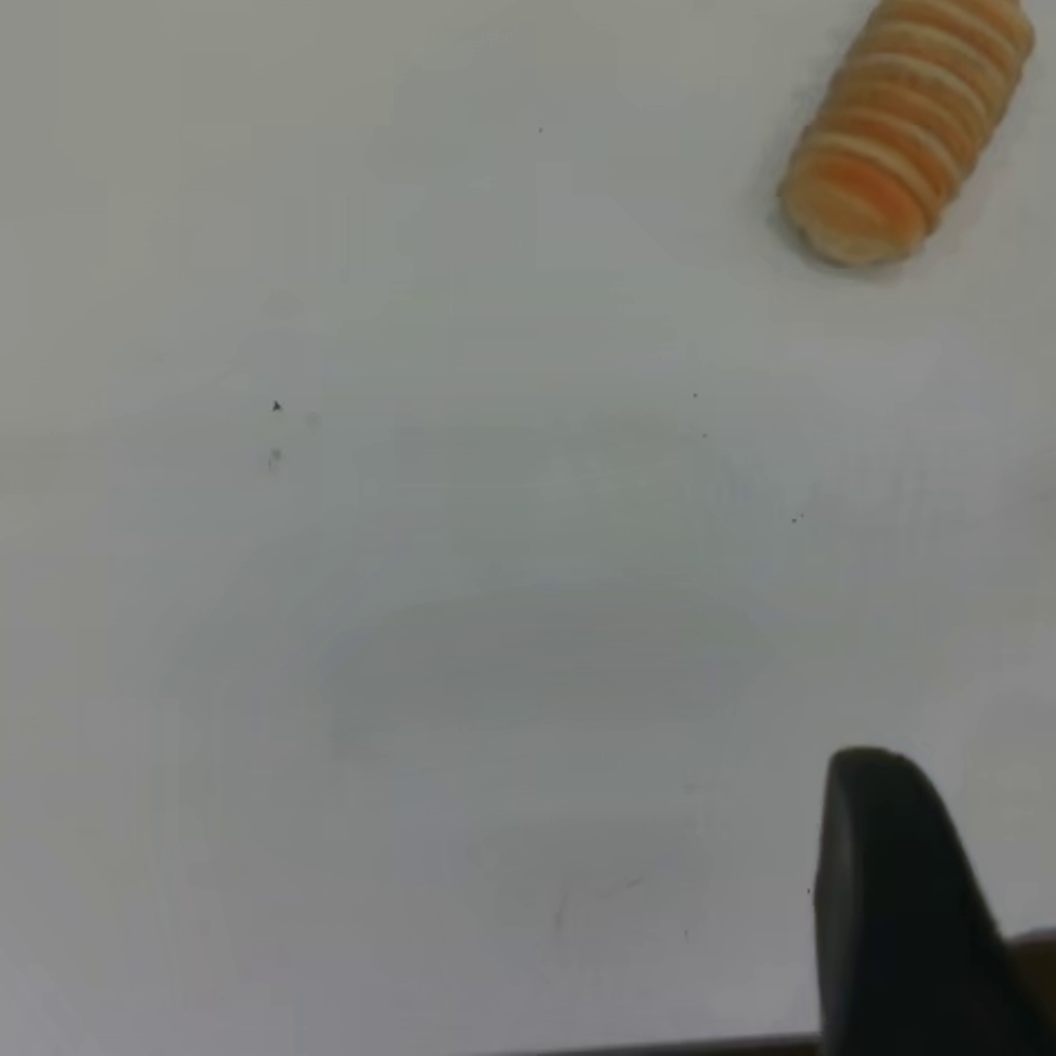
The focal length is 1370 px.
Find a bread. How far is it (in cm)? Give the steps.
Location: (909, 115)
Opposite edges: (834, 74), (981, 156)
Apparent size = √((981 - 834)² + (156 - 74)²) = 168 px
True size ≈ 6.4 cm
Depth = focal length · true size / apparent size = 1370 · 6.4 / 168 = 52.2 cm
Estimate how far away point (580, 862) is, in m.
0.432
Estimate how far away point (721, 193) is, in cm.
54.7
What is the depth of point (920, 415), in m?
0.499
